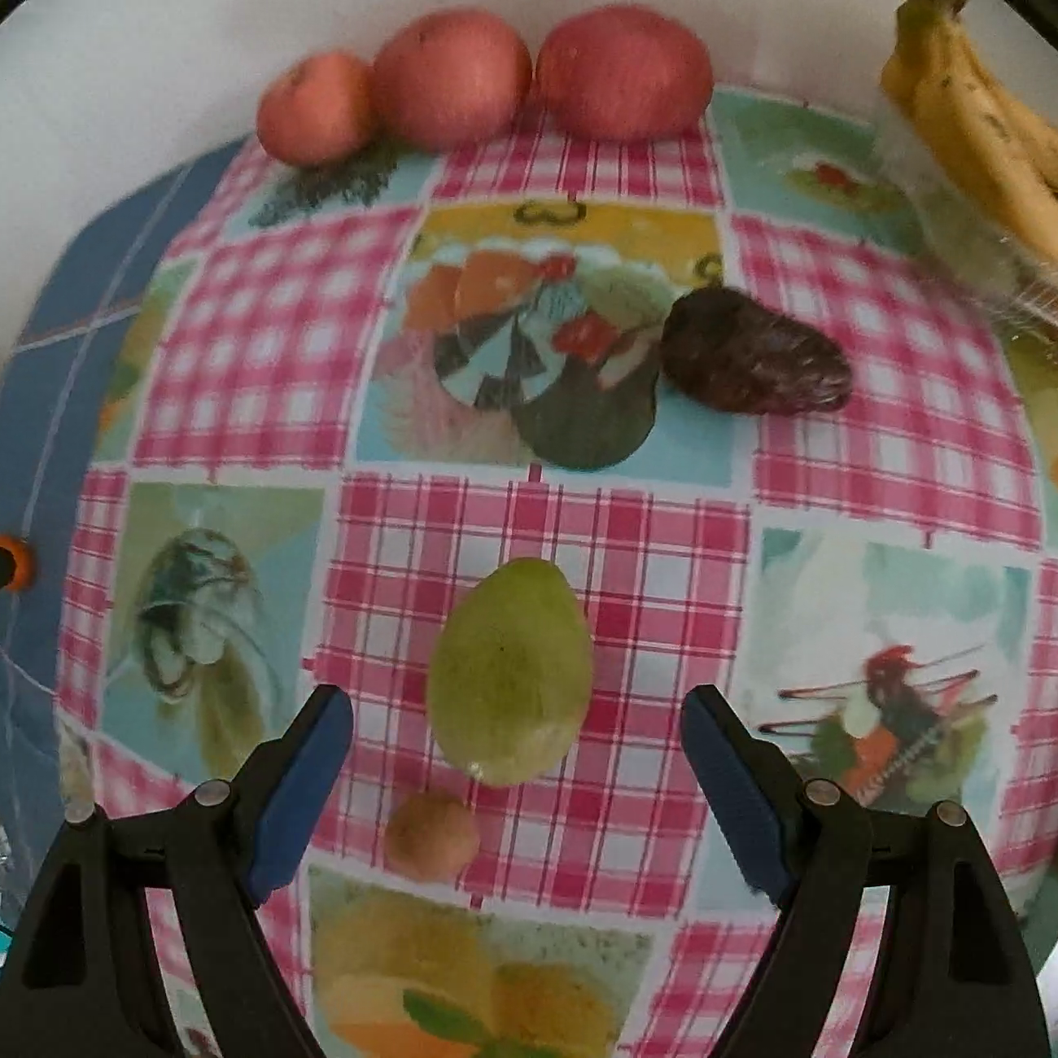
Q: To nest the green pear onto the dark fruit at pixel <758, 356>, which horizontal direction must the green pear move as the camera sees it: left or right?
A: right
Q: If this photo were mirrored left-to-right, would the dark fruit at pixel <758, 356> then appear to the right of the green pear?
A: no
Q: Cropping in from just one edge, from which edge, top or bottom, would the green pear survive longer than the dark fruit at pixel <758, 356>?
A: top
